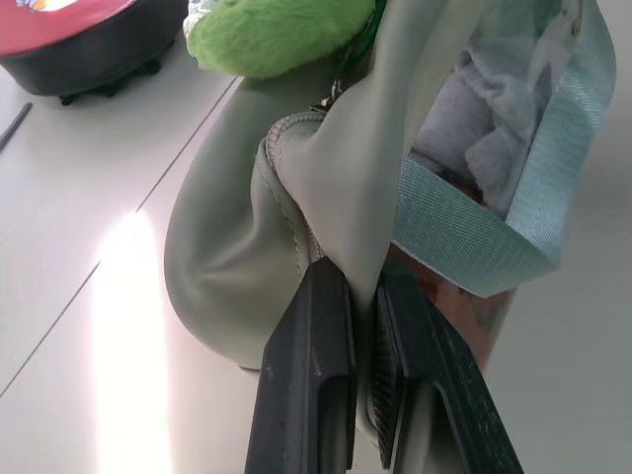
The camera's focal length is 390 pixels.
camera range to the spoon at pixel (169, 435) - spoon not found
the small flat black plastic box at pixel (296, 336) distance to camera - no small flat black plastic box in view
